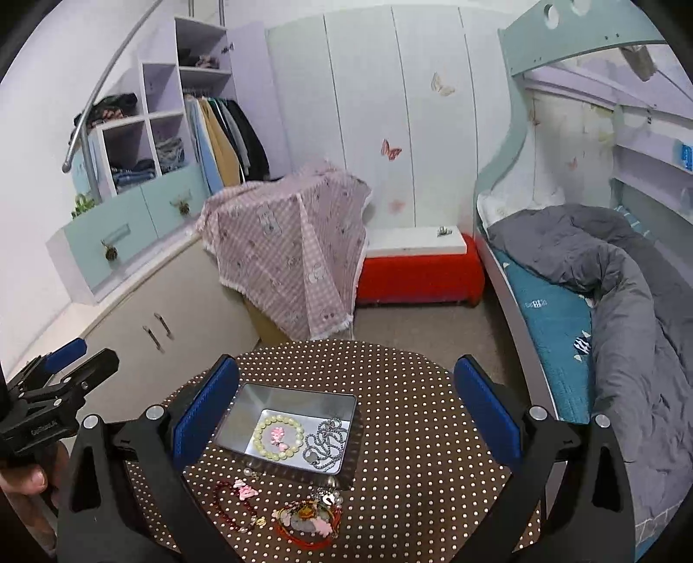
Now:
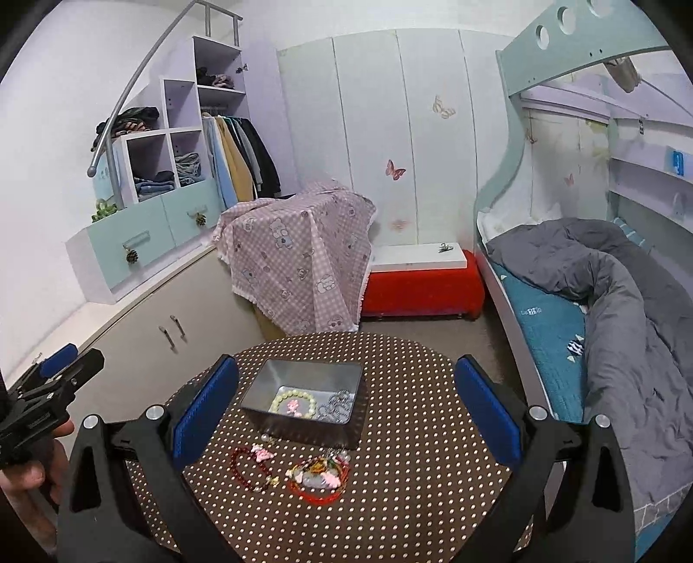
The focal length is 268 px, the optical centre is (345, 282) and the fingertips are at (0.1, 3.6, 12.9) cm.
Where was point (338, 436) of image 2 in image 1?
[328, 476]
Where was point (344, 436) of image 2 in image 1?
[335, 477]
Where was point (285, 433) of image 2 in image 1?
[269, 469]
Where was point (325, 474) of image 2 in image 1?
[315, 520]
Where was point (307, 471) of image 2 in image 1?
[295, 515]
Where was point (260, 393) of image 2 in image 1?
[241, 419]
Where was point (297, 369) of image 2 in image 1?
[280, 394]
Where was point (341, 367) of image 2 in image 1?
[331, 396]
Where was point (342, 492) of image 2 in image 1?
[335, 536]
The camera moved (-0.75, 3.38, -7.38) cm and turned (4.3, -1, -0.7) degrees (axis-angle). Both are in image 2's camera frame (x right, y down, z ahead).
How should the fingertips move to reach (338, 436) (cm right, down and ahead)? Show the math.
Match in image 1: (328, 476)
Lens distortion: too large to triangulate
Estimated depth ~ 26.7 cm
Right of the camera ~ -0.8 cm
Down from the camera ~ 17.4 cm
From the fingertips = (right, down, depth) - fingertips = (-0.8, 17.4, 26.7) - (0.1, 3.6, 12.9) = (-0.9, 13.8, 13.8) cm
Between the fingers? no
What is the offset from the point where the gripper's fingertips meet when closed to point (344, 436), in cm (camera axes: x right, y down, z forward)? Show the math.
Match in image 1: (335, 477)
Lens distortion: too large to triangulate
Estimated depth ~ 26.5 cm
Right of the camera ~ -0.1 cm
Down from the camera ~ 17.3 cm
From the fingertips = (right, down, depth) - fingertips = (-0.1, 17.3, 26.5) - (0.1, 3.6, 12.9) = (-0.2, 13.7, 13.6) cm
Between the fingers? no
